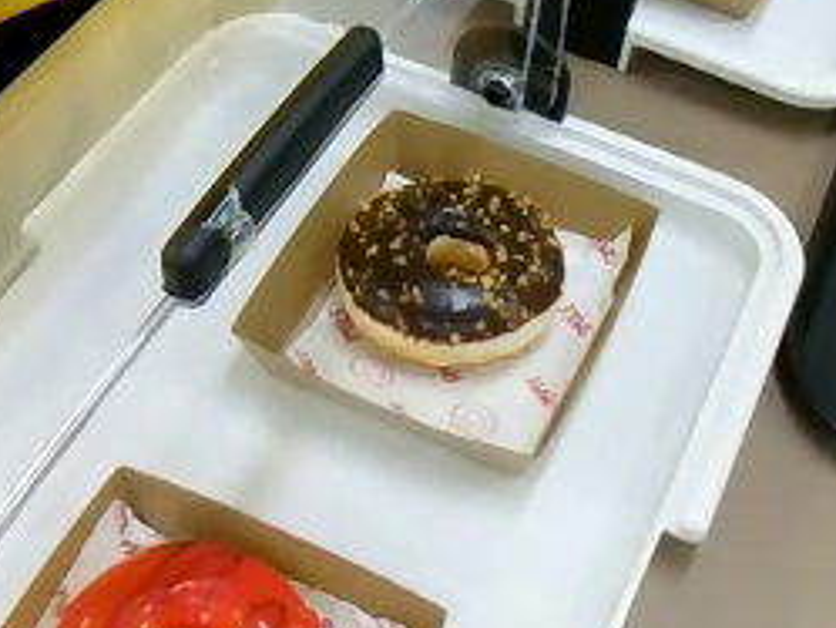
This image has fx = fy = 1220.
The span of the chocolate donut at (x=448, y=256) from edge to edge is 0.09 meters.
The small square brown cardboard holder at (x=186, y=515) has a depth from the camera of 0.42 meters.
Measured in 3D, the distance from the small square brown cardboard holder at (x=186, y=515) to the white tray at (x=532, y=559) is 0.13 meters.
